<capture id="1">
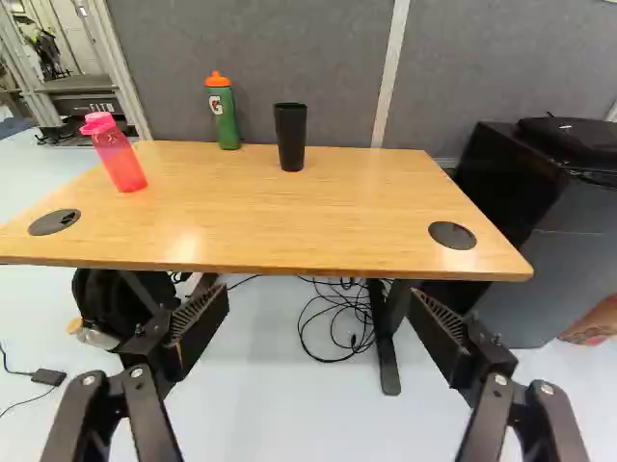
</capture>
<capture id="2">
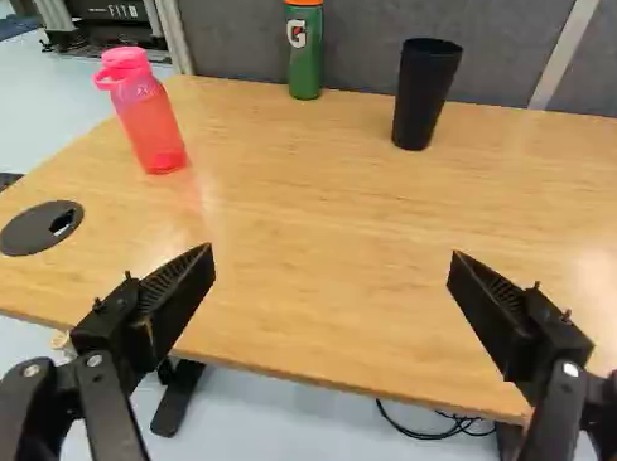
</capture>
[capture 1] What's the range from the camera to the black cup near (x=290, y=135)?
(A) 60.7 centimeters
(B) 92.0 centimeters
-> (A)
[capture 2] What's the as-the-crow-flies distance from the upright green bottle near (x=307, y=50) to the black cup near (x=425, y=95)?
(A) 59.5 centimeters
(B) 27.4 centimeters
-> (B)
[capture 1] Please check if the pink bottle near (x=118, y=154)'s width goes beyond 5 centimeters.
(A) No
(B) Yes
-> (B)
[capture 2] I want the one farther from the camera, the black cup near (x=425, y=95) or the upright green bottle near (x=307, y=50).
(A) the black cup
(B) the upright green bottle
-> (B)
